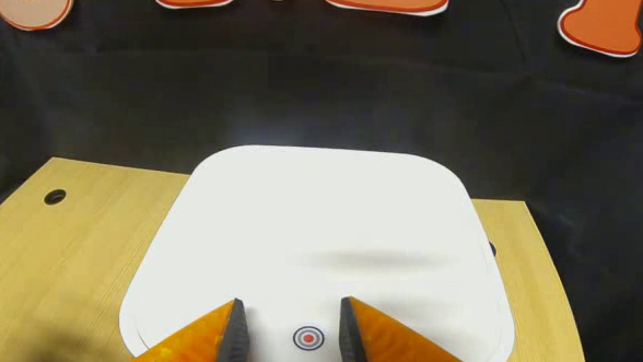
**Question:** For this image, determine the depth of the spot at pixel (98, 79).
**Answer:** Looks like 0.464 m.

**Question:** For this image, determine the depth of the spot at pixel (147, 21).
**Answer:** Looks like 0.373 m.

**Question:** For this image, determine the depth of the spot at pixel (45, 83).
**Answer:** Looks like 0.482 m.

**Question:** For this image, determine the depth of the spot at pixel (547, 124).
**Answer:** Looks like 0.450 m.

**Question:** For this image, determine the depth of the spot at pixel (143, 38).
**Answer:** Looks like 0.396 m.

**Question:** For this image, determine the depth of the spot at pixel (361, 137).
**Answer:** Looks like 0.507 m.

